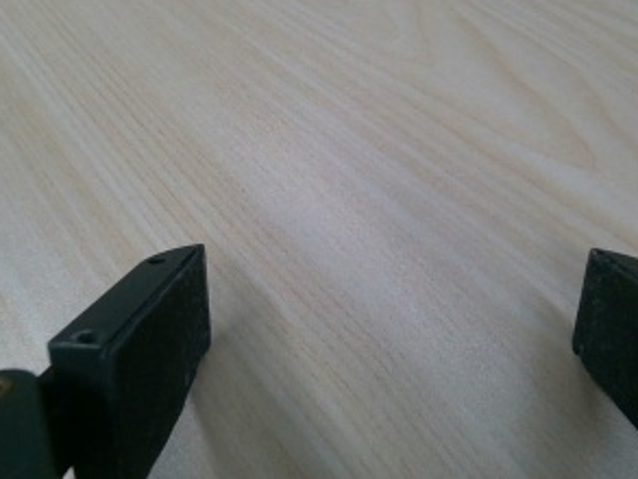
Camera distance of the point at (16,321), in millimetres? 110
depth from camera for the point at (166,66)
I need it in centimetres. 14.8
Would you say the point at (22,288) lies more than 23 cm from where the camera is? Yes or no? No
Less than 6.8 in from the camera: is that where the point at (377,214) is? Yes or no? Yes
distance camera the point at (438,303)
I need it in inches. 4.2
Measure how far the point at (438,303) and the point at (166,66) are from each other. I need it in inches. 4.3
